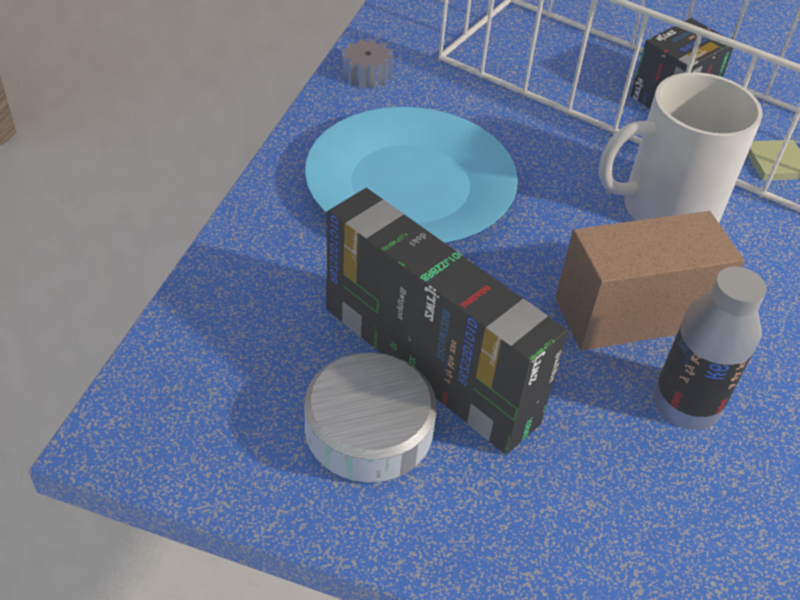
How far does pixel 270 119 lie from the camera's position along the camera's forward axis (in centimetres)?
203.9

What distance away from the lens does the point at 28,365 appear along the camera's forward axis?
156.1 cm

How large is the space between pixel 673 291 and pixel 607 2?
48.5cm

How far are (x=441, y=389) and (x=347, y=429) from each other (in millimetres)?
83

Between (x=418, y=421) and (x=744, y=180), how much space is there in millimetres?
420

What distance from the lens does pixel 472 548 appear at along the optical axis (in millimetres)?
592

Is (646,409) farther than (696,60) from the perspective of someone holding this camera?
No

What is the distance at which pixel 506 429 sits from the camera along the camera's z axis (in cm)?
62.3

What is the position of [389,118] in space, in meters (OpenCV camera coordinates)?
(-0.009, -0.161, 0.859)

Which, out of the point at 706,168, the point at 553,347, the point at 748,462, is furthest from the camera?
the point at 706,168

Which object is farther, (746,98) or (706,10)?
(706,10)

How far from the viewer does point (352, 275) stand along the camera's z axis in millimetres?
664

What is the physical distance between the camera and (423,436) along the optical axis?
608mm

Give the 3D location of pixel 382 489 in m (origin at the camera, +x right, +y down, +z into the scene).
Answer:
(-0.011, 0.121, 0.616)

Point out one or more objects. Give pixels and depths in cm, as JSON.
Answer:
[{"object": "box", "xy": [441, 318], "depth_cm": 61.2}, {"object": "can", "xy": [369, 417], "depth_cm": 61.1}]

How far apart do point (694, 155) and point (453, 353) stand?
10.35 inches

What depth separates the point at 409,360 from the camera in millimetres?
667

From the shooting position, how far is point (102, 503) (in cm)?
61.0
